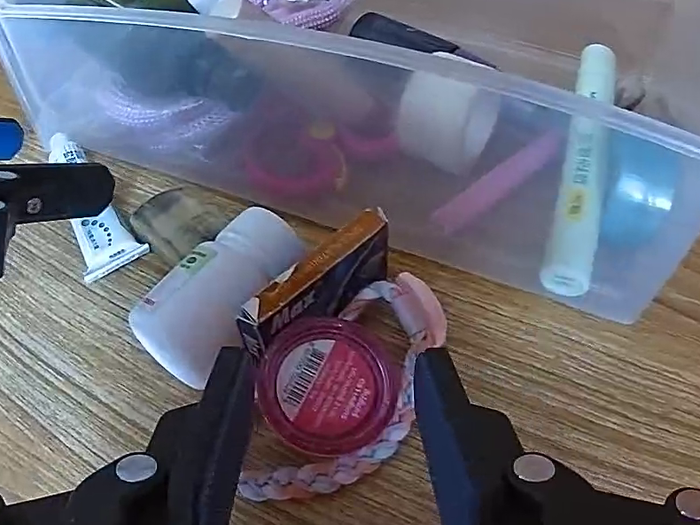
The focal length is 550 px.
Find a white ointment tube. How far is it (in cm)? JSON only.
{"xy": [96, 236], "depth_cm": 17.7}
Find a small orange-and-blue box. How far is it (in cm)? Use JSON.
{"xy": [330, 276], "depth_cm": 14.3}
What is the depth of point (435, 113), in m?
0.126
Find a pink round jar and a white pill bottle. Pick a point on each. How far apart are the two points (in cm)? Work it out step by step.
Pink round jar: at (330, 387), depth ≈ 13.2 cm
White pill bottle: at (206, 298), depth ≈ 13.7 cm
Offset in the image plane ≈ 3.8 cm
Depth offset = 13.7 - 13.2 = 0.5 cm
Total distance = √(offset in the image plane² + depth offset²) = √(3.8² + 0.5²) = 3.8 cm
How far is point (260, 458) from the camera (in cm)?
13.2
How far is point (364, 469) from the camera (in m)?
0.125
